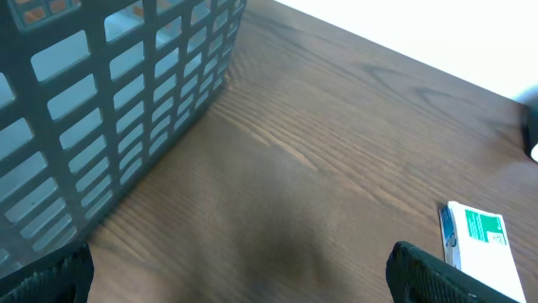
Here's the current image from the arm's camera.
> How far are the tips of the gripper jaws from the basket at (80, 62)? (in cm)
10.4 cm
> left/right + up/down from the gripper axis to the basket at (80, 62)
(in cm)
left: 6.7 cm, then up: 4.8 cm
